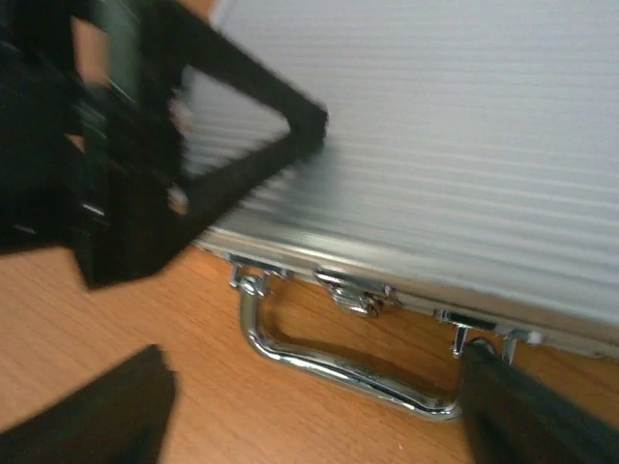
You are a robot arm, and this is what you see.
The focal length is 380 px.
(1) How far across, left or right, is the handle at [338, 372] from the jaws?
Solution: Right by 1.0 cm.
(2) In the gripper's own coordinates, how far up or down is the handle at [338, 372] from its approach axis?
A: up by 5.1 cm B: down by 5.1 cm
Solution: B: down by 5.1 cm
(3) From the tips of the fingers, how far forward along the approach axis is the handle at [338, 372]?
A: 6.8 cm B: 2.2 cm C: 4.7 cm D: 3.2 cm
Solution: C: 4.7 cm
